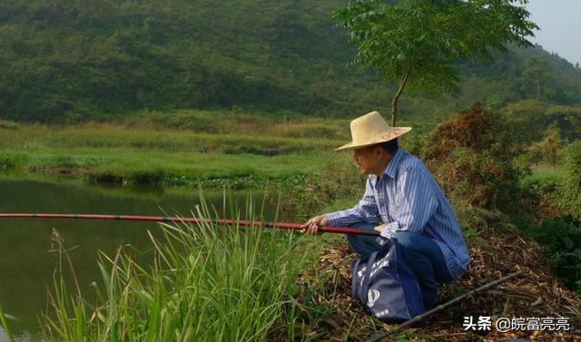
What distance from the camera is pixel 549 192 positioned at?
11.2 metres

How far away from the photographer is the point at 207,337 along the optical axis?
2902mm

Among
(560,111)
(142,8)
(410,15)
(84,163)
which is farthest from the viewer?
(142,8)

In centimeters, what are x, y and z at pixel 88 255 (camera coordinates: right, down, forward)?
(-242, 101, 865)

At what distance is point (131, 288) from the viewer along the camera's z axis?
3396mm

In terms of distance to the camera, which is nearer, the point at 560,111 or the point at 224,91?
the point at 560,111

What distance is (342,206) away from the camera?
7012mm

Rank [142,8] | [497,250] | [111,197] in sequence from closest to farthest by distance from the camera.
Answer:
[497,250] → [111,197] → [142,8]

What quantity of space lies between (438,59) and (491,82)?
172 feet

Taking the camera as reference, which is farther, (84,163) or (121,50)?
(121,50)

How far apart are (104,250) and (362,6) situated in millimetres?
4746

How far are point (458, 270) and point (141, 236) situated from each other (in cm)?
706

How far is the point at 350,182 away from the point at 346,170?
18cm

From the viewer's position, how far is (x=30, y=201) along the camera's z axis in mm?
13602

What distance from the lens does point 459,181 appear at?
20.3ft

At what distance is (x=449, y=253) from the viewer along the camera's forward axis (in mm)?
3475

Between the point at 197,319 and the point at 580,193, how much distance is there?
23.2ft

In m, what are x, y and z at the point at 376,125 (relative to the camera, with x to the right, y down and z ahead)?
(0.42, -0.22, 3.53)

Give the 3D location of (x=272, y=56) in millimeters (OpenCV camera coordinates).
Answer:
(-1482, -9577, 60406)

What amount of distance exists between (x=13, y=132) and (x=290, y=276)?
28.3 meters

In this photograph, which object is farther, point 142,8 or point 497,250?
point 142,8

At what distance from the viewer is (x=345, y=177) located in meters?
8.48

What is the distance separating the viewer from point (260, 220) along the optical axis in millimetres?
3371
